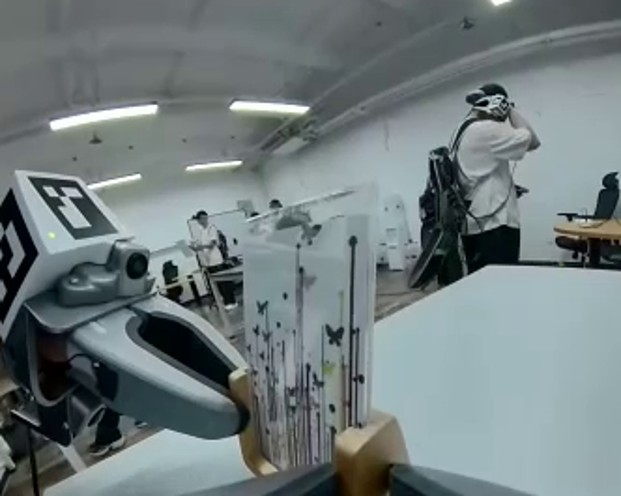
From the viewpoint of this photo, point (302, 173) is 6.89 m away.
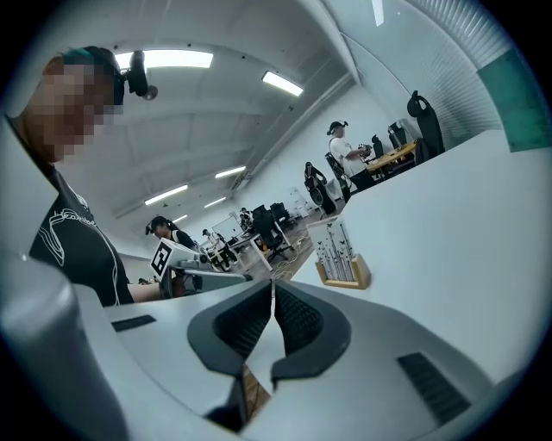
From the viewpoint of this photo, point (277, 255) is 3.09 m away.
